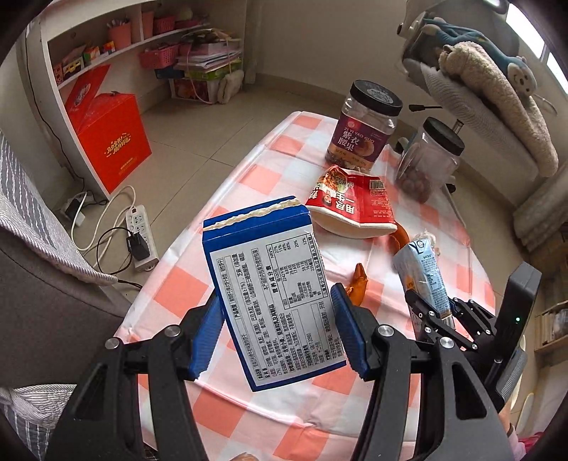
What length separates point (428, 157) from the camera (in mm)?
315

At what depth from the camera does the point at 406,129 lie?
1008 mm

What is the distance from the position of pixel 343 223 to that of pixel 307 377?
232mm

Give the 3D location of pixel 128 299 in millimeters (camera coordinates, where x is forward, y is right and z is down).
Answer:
(464, -403, 174)

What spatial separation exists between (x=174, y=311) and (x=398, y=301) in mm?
312

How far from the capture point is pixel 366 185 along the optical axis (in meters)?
0.32

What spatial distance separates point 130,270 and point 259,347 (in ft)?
1.89

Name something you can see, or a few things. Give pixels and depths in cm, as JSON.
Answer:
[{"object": "blue snack box", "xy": [270, 284], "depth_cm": 10.7}, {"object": "power strip", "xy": [146, 234], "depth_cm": 54.4}]

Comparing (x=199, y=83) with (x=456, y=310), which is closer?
(x=456, y=310)

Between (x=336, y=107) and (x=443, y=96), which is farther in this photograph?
(x=336, y=107)

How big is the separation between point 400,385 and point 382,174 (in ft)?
1.46

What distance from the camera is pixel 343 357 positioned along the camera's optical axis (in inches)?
4.14

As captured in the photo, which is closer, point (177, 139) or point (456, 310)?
point (456, 310)

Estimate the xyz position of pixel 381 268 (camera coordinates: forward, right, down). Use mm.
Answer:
(306, 155, 52)

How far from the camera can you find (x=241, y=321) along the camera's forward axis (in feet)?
0.34

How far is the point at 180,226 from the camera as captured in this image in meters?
0.61

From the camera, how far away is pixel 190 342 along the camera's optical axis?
0.07m

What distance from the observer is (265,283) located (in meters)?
0.11
